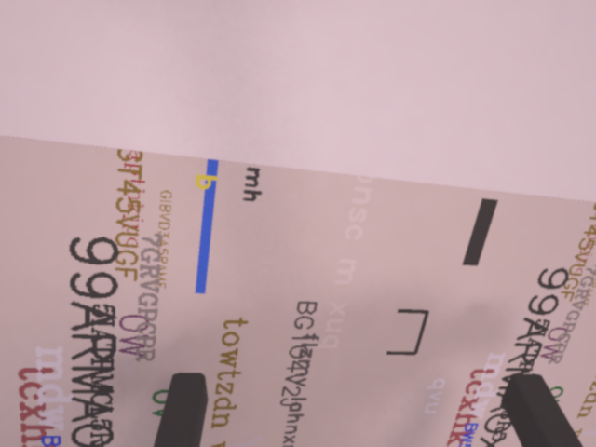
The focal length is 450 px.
Input: How much further from the camera does pixel (519, 320) appear to be than pixel (169, 173) in centimetres? Leave out the unit.
Output: 4.3
Input: Can you tell how far pixel (562, 180) is from the camera in centimetres? Leave out the unit.
Output: 14.5
Input: What depth does the camera see pixel (422, 78) at in centimetres? Leave out the unit.
Output: 12.4
Input: Could you estimate how far pixel (524, 355) is from the camera in centimetres? Leave out the unit.
Output: 16.8
Input: Give the depth of pixel (548, 219) relative to the camera. In centimetres, please. Leave out the unit.
Output: 14.9
